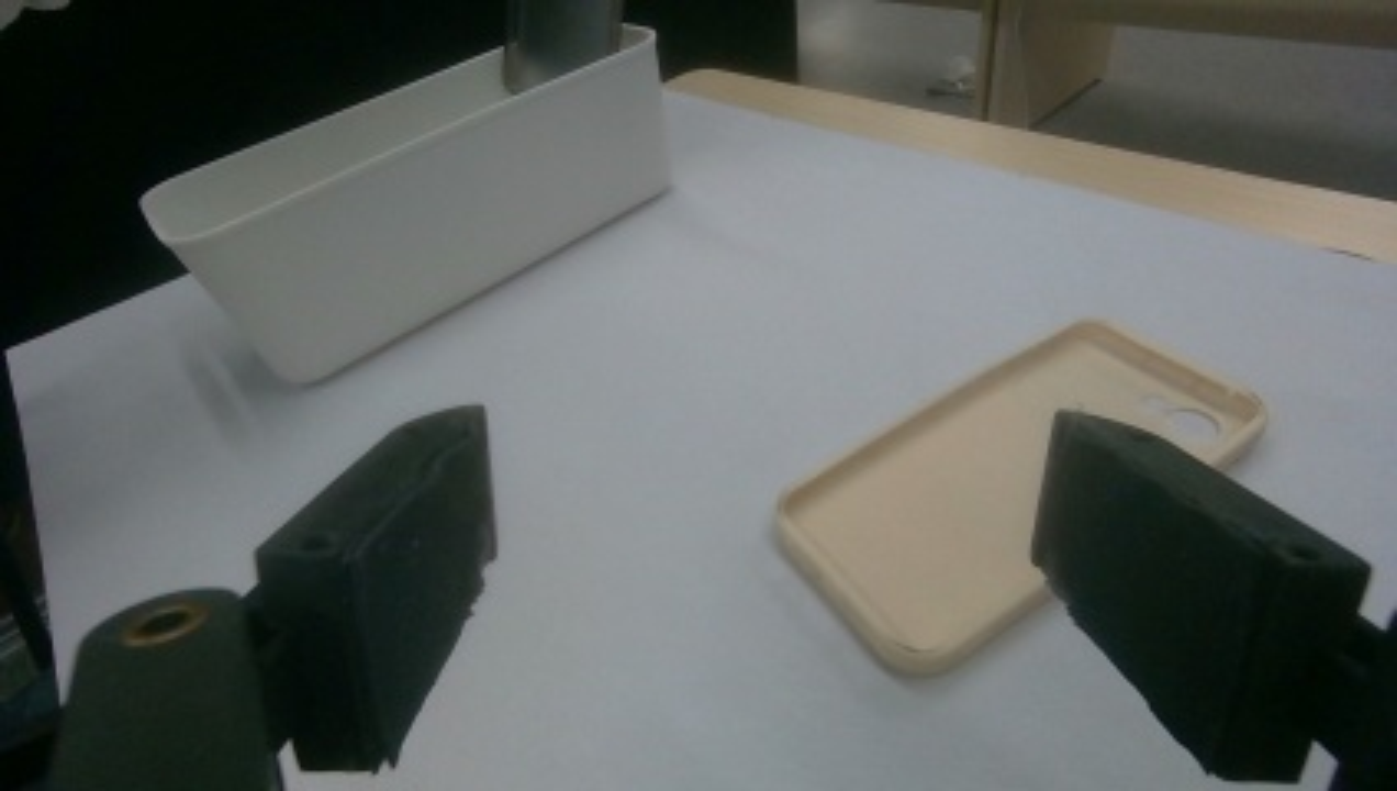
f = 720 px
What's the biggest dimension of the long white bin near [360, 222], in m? 0.260 m.
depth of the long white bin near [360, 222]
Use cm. 34.4 cm.
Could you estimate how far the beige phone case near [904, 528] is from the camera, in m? 0.249 m.
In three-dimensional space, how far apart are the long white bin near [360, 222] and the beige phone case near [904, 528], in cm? 28.4 cm.
